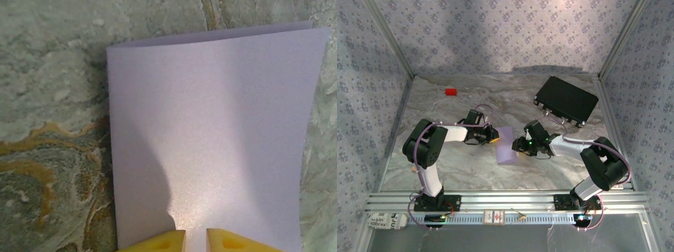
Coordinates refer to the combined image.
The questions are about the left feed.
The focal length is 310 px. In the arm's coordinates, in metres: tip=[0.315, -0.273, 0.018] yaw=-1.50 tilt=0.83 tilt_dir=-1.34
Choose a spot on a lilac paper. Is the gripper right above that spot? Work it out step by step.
Lilac paper: pixel (209, 122)
Spot straight below the gripper: (183, 238)
Error right in the image ≈ 0.012 m
Error up in the image ≈ 0.036 m
Image right, in the arm's axes = (cos(yaw), sin(yaw)) = (cos(-1.50), sin(-1.50)) = (0.071, -0.997)
Image up, in the arm's axes = (-sin(yaw), cos(yaw)) = (0.997, 0.071)
Move = error right × image right + error up × image up = 0.012 × (0.071, -0.997) + 0.036 × (0.997, 0.071) = (0.037, -0.009) m
New position = tip + move = (0.315, -0.273) + (0.037, -0.009) = (0.352, -0.282) m
Length of the move = √(0.037² + (-0.009)²) = 0.038 m
Lined up (within 0.02 m)? 0.038 ≥ 0.02, so no
